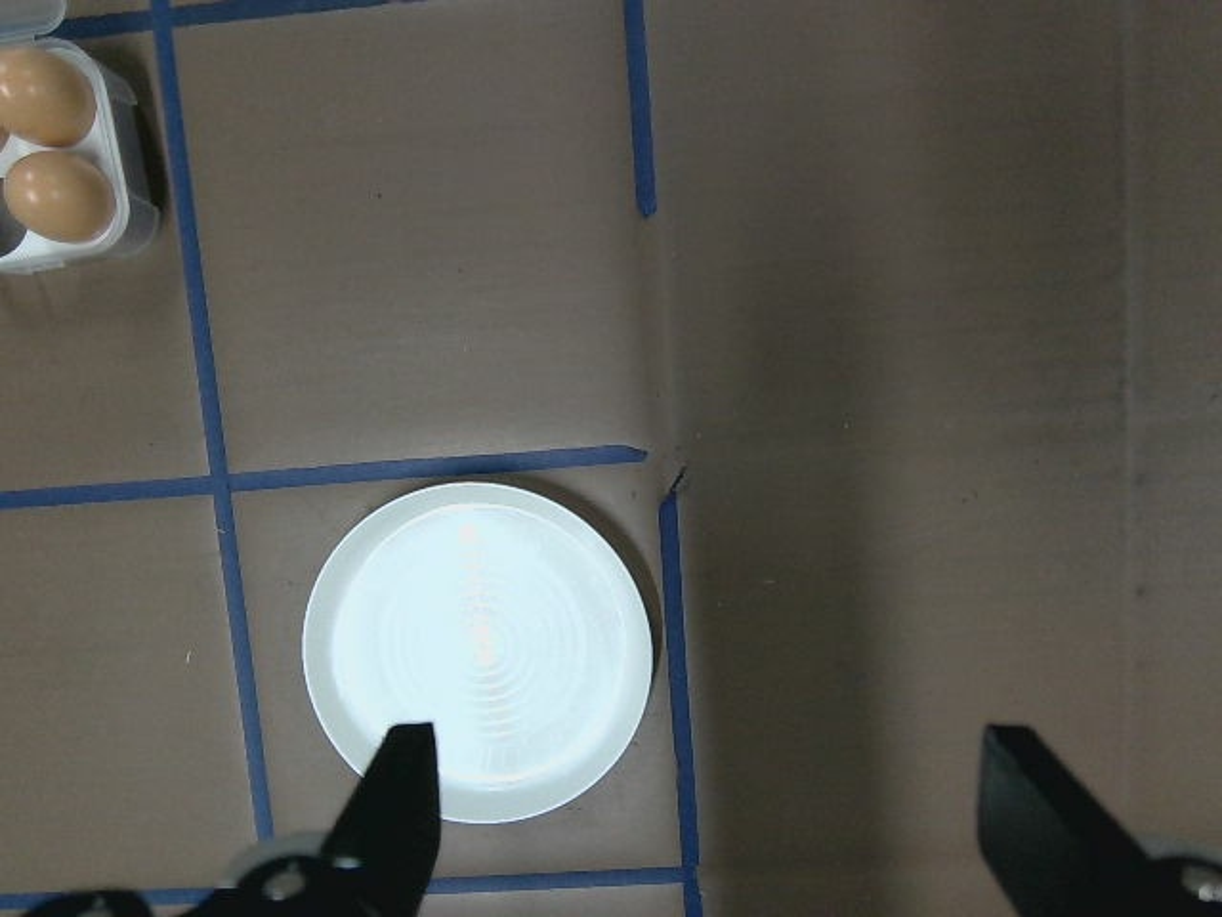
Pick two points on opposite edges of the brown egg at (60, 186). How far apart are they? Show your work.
Actual size ≈ 4.0 cm
Edges: (60, 151), (60, 239)
Size in the image = 239 - 151 = 88 px
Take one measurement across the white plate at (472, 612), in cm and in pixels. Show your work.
Actual size ≈ 18.1 cm
Edges: (326, 567), (632, 730)
Size in the image = sqrt((632 - 326)^2 + (730 - 567)^2) = 347 px
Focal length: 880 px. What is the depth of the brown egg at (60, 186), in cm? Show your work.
Depth = focal length * actual size / size in the image = 880 * 4.0 / 88 = 40.0 cm
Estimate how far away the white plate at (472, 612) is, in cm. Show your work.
Depth = focal length * actual size / size in the image = 880 * 18.1 / 347 = 45.9 cm
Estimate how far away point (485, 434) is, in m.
0.460
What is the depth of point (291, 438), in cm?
46.6
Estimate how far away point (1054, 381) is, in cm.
44.1
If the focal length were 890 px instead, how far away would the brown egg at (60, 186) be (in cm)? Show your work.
Depth = focal length * actual size / size in the image = 890 * 4.0 / 88 = 40.5 cm
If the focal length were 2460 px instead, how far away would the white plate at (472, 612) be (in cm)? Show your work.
Depth = focal length * actual size / size in the image = 2460 * 18.1 / 347 = 128.3 cm
